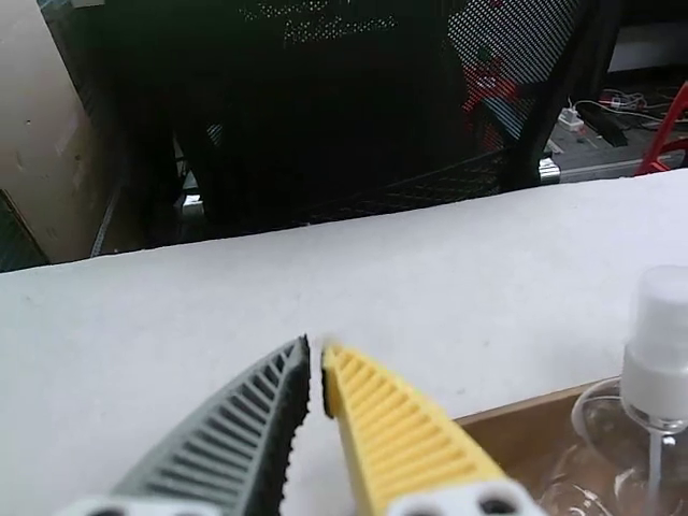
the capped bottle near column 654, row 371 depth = 15 cm
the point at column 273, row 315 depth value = 37 cm
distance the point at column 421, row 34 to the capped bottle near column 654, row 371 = 45 cm
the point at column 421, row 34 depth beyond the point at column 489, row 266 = 12 cm
